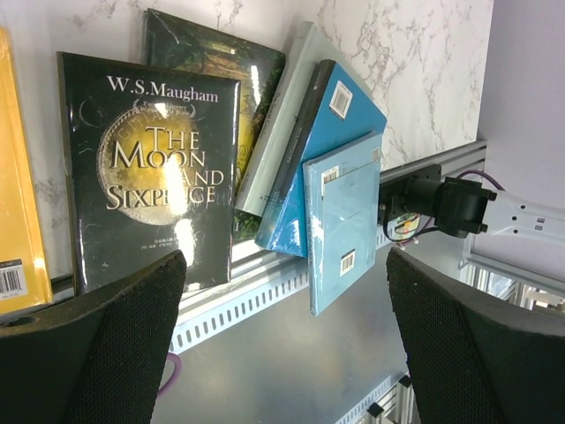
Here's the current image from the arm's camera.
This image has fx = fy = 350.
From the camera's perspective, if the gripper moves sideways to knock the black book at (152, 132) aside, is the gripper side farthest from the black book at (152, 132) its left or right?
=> right
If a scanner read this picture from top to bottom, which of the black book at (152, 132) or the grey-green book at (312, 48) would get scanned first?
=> the grey-green book
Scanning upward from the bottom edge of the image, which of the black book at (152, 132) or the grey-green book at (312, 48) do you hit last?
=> the grey-green book
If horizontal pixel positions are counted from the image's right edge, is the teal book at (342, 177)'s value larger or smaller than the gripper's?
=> smaller
